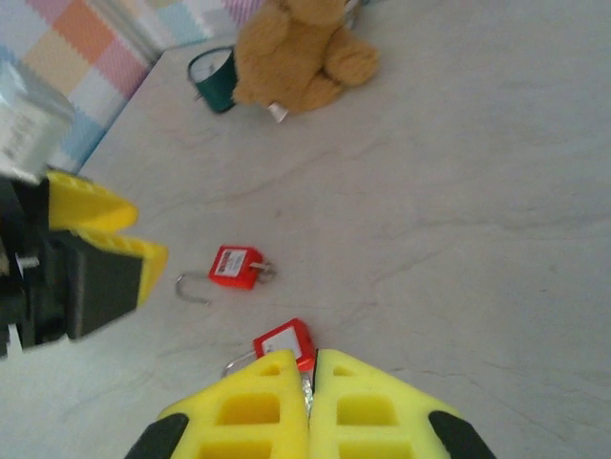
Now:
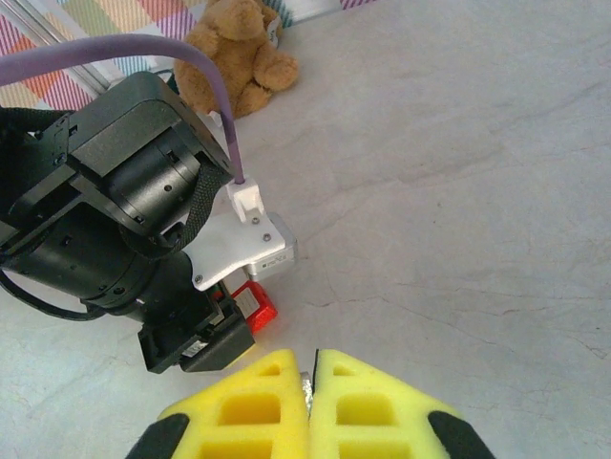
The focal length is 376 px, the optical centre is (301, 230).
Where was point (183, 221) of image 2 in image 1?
moved
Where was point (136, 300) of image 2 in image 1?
moved
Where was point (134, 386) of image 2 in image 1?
hidden
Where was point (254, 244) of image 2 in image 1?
moved
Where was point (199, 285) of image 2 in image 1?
moved
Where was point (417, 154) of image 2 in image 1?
[525, 194]
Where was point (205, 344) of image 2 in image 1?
moved
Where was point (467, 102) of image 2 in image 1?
[600, 133]
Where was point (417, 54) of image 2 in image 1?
[532, 58]
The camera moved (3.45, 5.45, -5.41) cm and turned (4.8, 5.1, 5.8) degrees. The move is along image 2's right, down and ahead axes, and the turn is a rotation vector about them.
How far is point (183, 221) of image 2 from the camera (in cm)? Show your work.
Same point in image 1: it moved, so can't triangulate
Depth ≈ 21.1 cm
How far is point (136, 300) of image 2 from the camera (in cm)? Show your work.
Same point in image 1: it moved, so can't triangulate
Depth ≈ 22.9 cm
